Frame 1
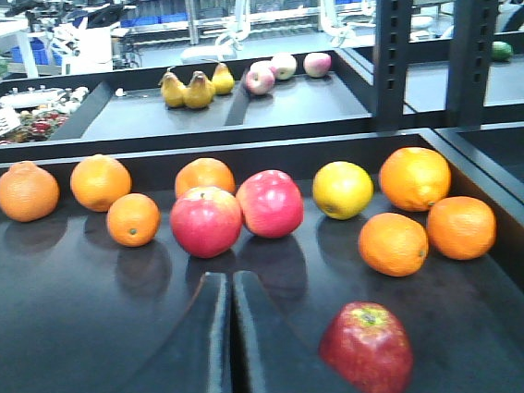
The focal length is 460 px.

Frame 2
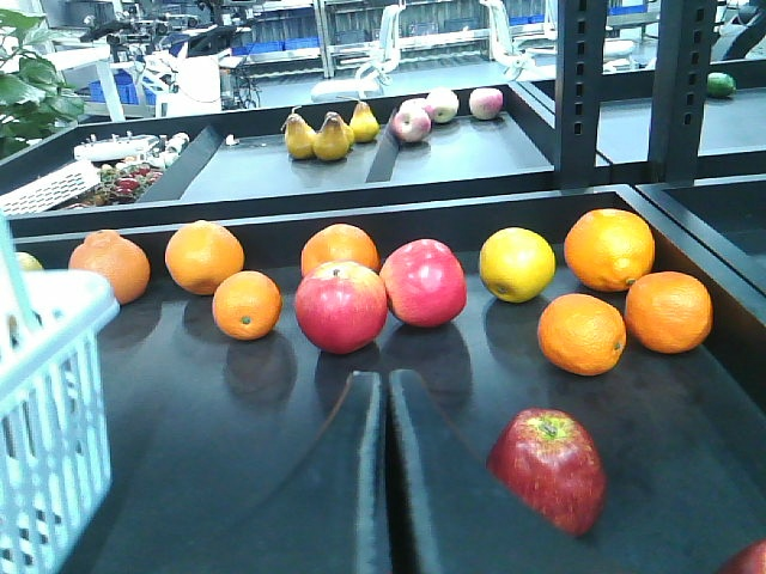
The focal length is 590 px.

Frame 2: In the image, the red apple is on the right.
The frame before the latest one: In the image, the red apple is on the right.
